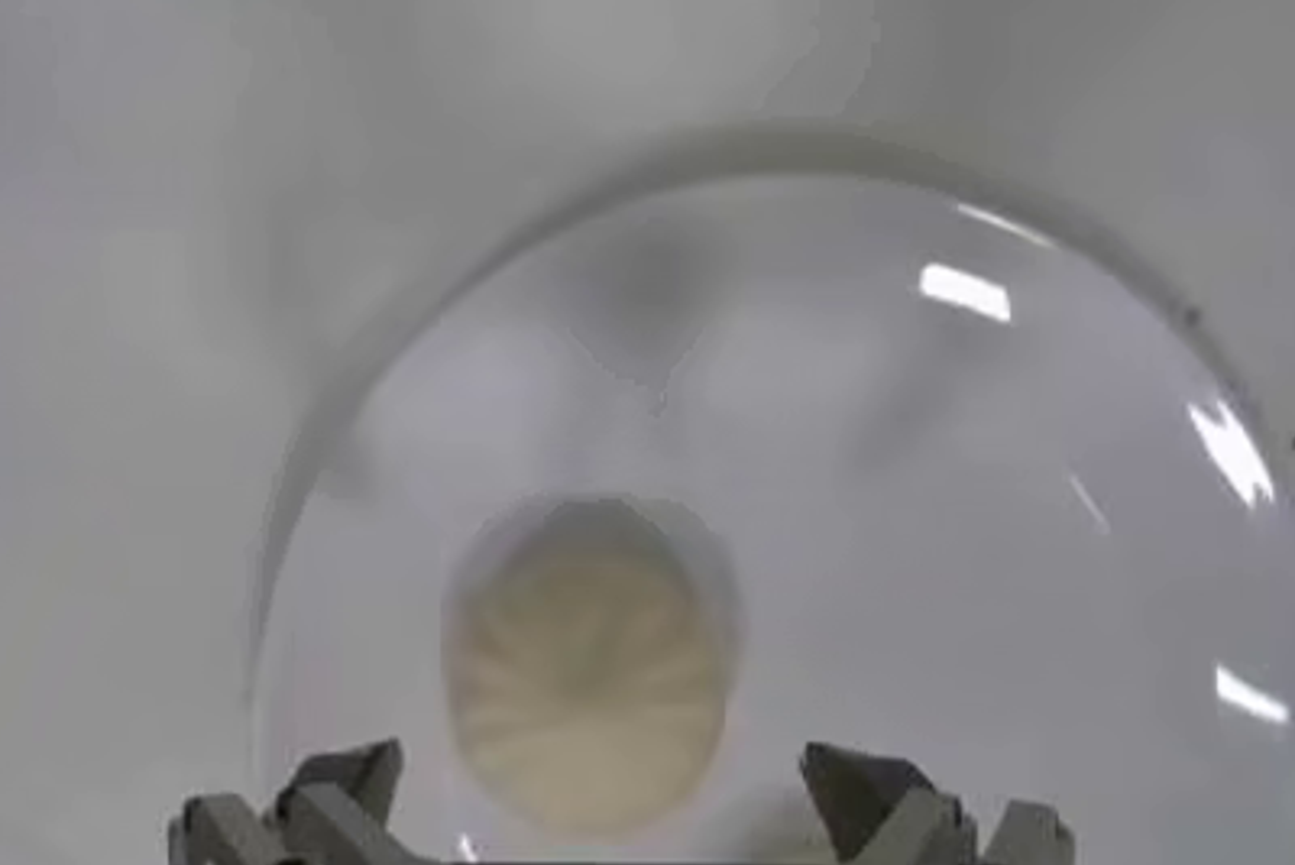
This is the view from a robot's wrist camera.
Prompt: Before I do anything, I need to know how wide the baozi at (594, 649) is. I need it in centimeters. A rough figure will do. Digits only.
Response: 9

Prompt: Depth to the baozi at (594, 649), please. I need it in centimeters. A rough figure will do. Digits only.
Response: 32

